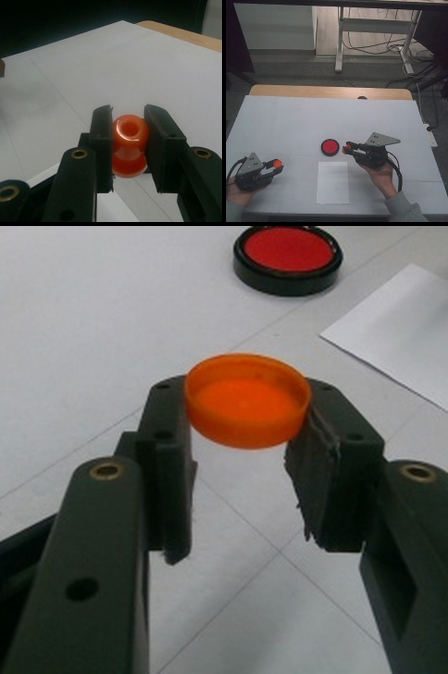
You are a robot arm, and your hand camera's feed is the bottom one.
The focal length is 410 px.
> Does a 7 centimetres opening suffice to grasp the shallow orange cap at column 247, row 398 across its width? Write 1 for yes and 0 for no.
1
> Let me know the depth of the shallow orange cap at column 247, row 398. Use centimeters. Round it.
11 centimetres
